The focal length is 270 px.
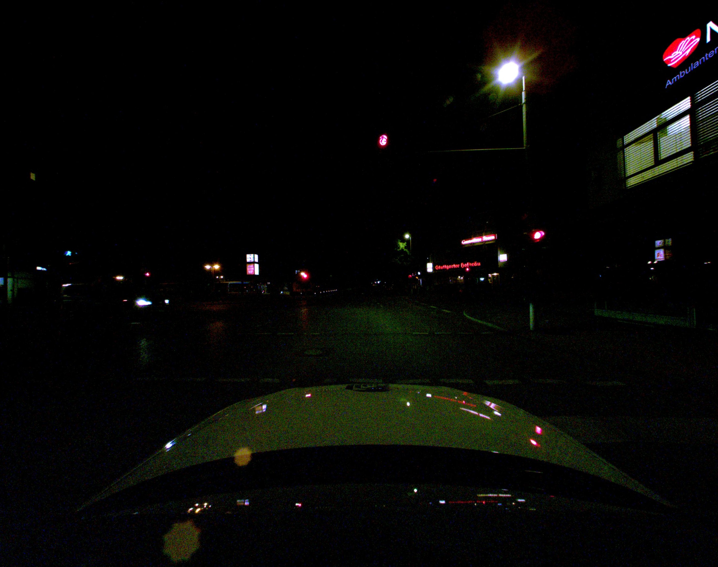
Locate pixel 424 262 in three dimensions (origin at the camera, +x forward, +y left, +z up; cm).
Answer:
(4978, -1127, 361)

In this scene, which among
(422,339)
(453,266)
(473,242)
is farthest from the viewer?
(453,266)

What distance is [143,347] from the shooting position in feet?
23.4

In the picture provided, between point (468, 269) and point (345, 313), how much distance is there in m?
21.0

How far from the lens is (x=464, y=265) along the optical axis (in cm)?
3627

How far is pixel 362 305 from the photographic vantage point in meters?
19.9

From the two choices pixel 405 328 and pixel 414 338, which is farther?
pixel 405 328

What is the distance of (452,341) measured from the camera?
711cm

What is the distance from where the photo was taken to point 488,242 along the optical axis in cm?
3391

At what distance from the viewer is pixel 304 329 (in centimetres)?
915

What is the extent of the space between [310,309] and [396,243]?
938 inches

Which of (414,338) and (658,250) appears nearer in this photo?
(414,338)

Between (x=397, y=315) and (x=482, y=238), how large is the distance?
26.0m

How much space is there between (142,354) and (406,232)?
39.9m

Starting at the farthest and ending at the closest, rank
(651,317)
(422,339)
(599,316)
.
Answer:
(599,316), (651,317), (422,339)

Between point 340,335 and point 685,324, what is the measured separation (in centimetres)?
957

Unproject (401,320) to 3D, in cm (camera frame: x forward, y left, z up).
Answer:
(1124, -157, -159)

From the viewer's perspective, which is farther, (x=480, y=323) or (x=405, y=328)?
(x=480, y=323)

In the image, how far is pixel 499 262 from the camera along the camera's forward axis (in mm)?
32714

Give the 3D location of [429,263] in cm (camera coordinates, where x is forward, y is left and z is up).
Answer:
(4185, -1024, 284)

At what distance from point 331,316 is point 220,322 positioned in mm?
4940

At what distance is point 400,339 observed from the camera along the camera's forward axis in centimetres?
734

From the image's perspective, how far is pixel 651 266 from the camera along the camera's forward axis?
534 inches
